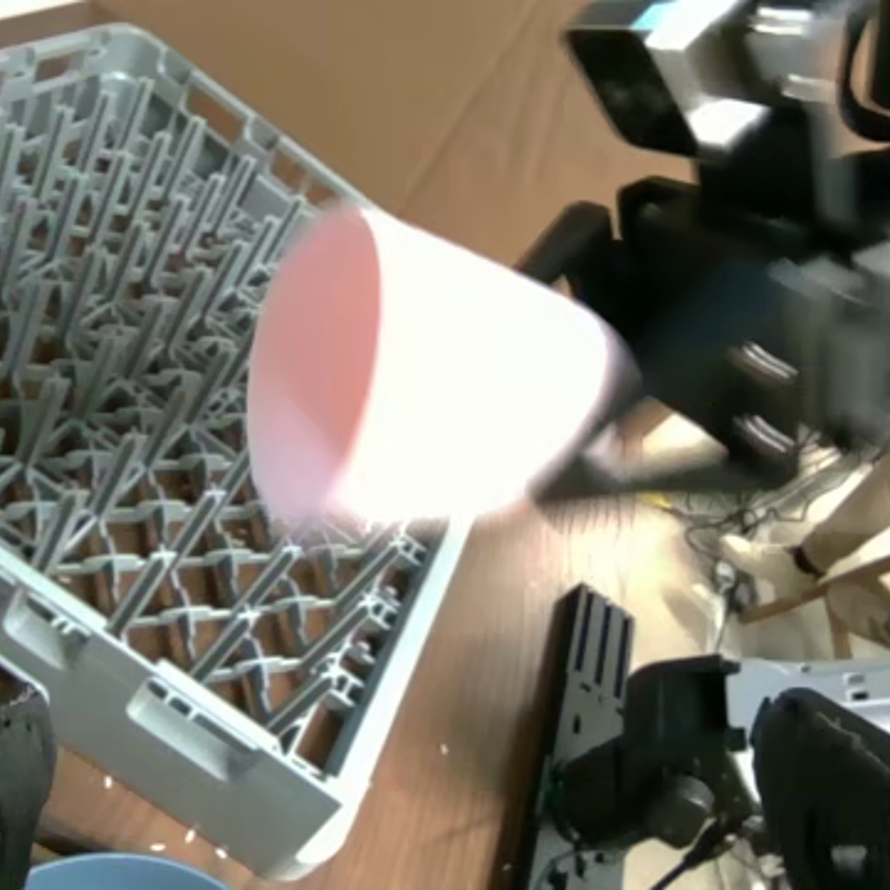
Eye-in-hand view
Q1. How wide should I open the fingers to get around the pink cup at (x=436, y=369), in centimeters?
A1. 7.9 cm

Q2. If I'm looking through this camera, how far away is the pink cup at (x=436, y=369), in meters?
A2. 0.172 m

